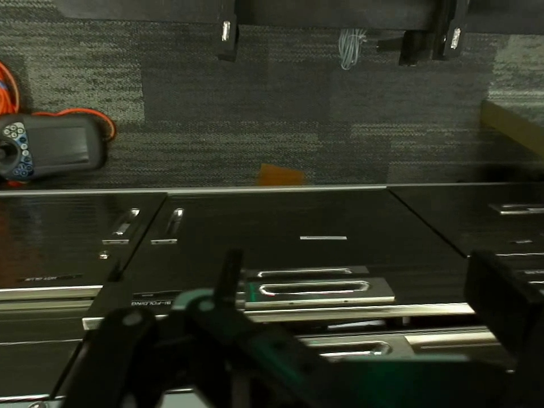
Which is at less depth: the point at (430, 325) or the point at (243, 38)? the point at (430, 325)
Depth reading at the point at (70, 55) (cm)? 112.5 cm
Ranking the point at (145, 332) and the point at (356, 249) by distance from the camera, which comes out farther? the point at (356, 249)
